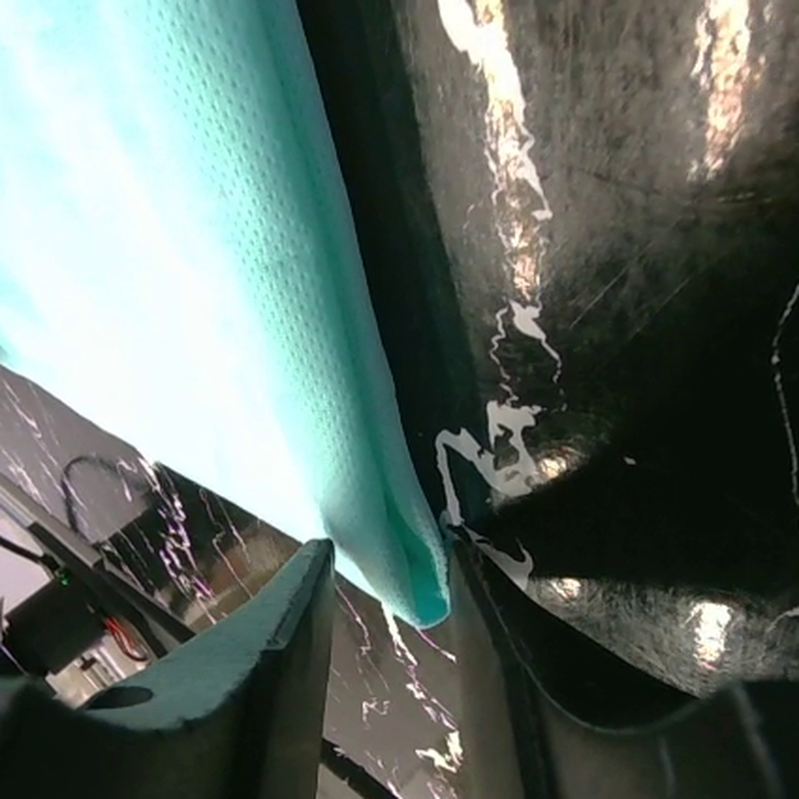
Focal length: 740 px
### the teal cloth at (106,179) less than 1.6 inches from the end effector fingertips
nope

